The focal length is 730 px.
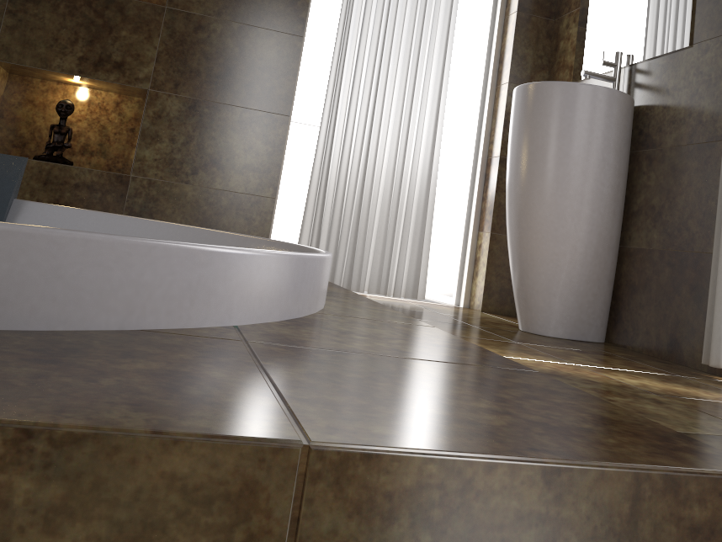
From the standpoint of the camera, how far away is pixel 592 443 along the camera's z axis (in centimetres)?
54

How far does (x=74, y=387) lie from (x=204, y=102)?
2655 millimetres

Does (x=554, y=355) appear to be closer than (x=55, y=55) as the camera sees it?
Yes

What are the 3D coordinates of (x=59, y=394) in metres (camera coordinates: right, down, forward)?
(-0.18, 0.07, 0.46)

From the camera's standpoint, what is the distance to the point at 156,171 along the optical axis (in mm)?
2959

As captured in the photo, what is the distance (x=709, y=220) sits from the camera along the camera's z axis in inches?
89.8

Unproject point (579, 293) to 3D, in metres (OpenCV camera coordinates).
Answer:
(0.77, 0.07, 2.61)

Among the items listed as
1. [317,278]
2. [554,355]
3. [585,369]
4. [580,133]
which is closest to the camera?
[317,278]

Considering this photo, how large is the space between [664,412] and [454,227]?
224 centimetres

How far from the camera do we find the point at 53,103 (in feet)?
10.2

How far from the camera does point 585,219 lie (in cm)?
254

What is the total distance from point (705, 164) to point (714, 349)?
590 millimetres

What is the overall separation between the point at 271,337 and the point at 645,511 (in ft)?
1.40

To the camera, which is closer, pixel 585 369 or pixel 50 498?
pixel 50 498

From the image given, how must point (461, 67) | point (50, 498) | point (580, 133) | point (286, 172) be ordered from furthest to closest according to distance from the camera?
1. point (286, 172)
2. point (461, 67)
3. point (580, 133)
4. point (50, 498)

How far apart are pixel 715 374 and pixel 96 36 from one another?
2537mm

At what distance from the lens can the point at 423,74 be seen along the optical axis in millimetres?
3200

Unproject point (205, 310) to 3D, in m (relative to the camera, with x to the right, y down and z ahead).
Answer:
(-0.17, 0.04, 0.81)

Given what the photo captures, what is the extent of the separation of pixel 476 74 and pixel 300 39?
1.01 m

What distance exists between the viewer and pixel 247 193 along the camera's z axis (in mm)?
3061

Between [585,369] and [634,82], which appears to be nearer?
[585,369]

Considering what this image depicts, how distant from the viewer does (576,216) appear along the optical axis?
99.9 inches

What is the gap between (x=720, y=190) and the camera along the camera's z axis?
2169 mm
